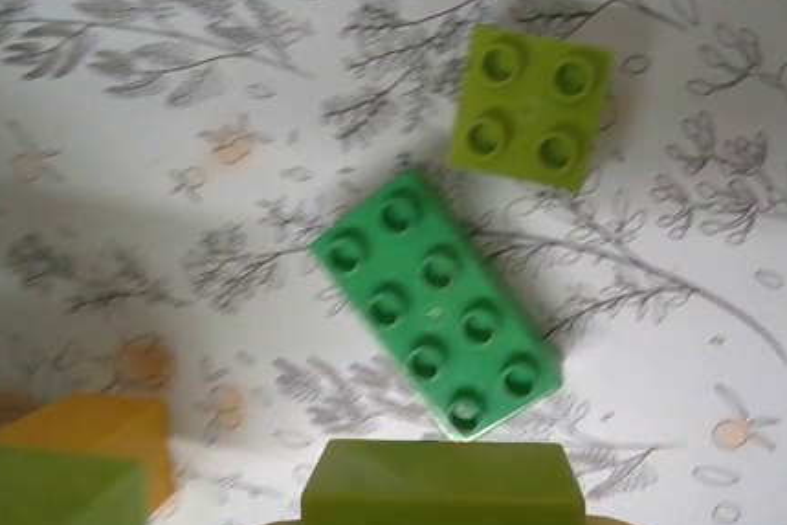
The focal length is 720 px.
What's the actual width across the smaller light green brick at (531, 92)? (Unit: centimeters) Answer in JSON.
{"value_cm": 3.1}
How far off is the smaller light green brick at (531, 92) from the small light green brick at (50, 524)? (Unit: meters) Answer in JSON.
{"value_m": 0.133}
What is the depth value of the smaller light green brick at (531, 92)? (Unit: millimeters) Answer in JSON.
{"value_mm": 157}
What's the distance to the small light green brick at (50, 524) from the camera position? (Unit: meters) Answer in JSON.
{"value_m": 0.140}
